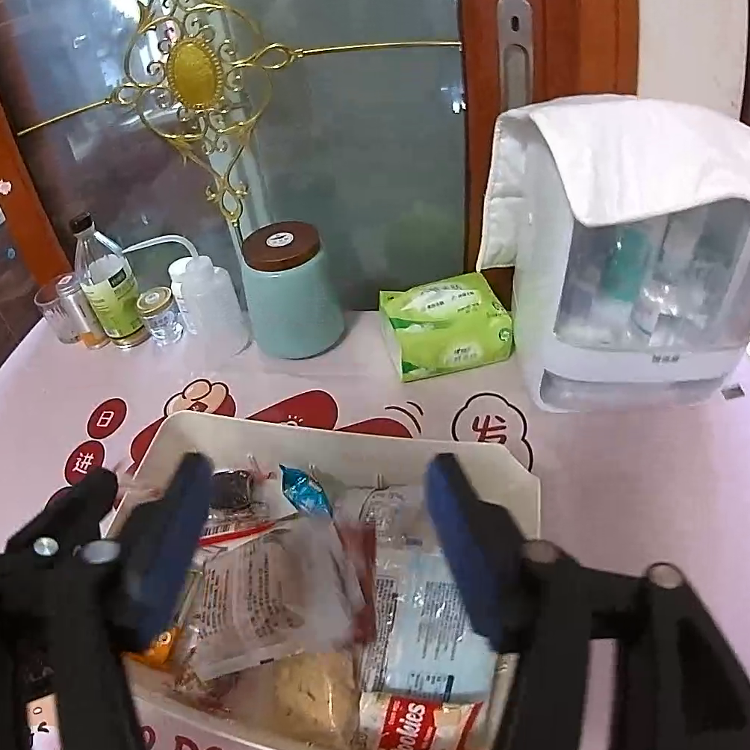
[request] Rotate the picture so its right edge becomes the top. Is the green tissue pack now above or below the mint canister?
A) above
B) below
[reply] A) above
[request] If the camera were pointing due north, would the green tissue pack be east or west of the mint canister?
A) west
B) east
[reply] B) east
